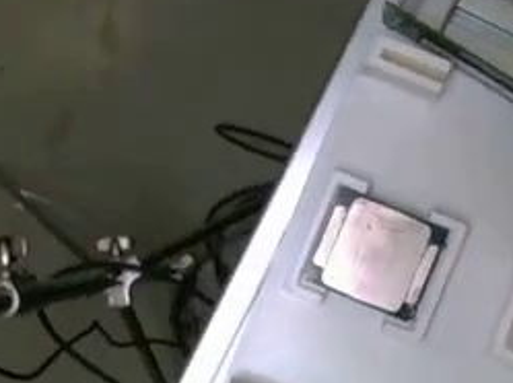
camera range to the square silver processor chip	14.0 inches.
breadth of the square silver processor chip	2.0 inches.
